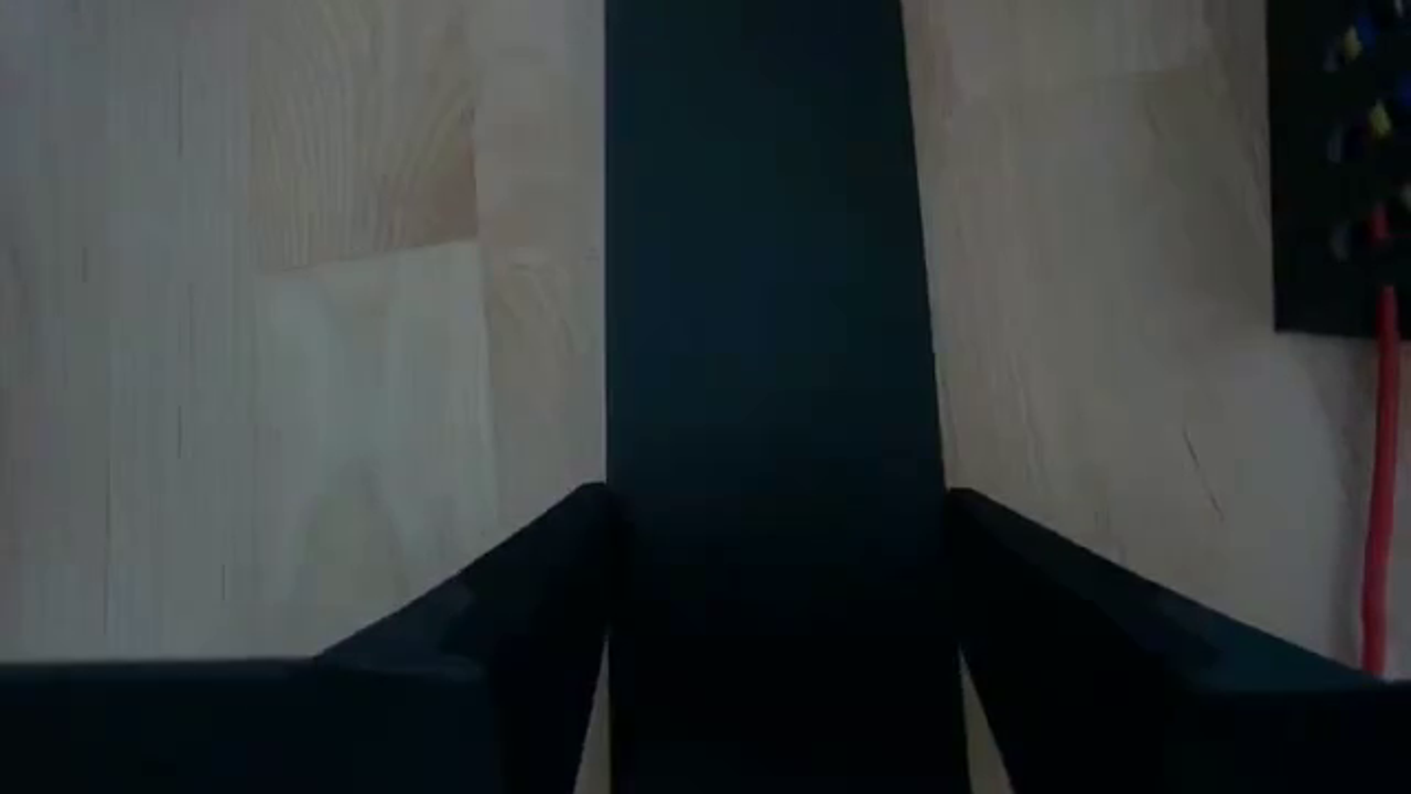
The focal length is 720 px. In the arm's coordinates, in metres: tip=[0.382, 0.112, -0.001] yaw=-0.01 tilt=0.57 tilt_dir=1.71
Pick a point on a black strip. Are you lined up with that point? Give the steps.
Black strip: at (785, 684)
Going straight down, the gripper lands at: (775, 521)
Gap right in the image ≈ 0.001 m
Gap up in the image ≈ -0.022 m
Image right, in the arm's axes = (cos(yaw), sin(yaw)) = (cos(-0.01), sin(-0.01)) = (1.000, -0.010)
Image up, in the arm's axes = (-sin(yaw), cos(yaw)) = (0.010, 1.000)
Move = gap right * image right + gap up * image up = 0.001 * (1.000, -0.010) + (-0.022) * (0.010, 1.000) = (0.001, -0.022) m
New position = tip + move = (0.382, 0.112) + (0.001, -0.022) = (0.383, 0.090) m
Length of the move = sqrt(0.001^2 + (-0.022)^2) = 0.022 m
Lined up (within 0.02 m)? 0.022 >= 0.02, so no
